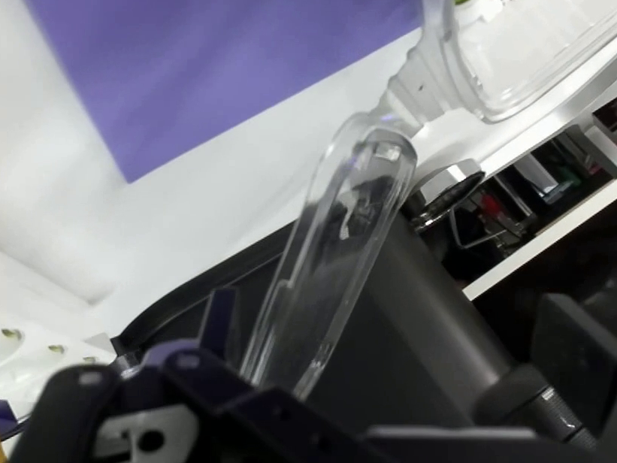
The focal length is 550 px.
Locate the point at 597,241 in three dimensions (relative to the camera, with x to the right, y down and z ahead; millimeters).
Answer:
(324, 12, 634)

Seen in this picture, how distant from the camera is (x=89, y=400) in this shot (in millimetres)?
98

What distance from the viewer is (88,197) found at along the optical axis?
0.778 ft

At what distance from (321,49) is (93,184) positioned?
11.7 cm

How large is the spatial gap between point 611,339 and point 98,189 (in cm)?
19.9

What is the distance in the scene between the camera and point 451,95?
0.246m

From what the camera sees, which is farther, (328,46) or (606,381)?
(328,46)

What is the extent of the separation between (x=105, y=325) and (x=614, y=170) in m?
0.624

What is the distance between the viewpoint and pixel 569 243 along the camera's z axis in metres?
0.643

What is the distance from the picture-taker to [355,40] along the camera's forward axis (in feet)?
0.857

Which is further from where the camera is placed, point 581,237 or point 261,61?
point 581,237

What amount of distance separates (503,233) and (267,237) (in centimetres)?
183.0

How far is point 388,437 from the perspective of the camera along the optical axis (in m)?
0.097

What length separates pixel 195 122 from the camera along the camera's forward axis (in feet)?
0.783

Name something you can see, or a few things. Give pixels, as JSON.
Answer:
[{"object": "lid", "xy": [320, 267]}]

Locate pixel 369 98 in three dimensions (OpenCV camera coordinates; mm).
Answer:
(35, -78, 328)

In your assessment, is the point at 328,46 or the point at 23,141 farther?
the point at 328,46

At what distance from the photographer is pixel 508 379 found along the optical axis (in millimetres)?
406
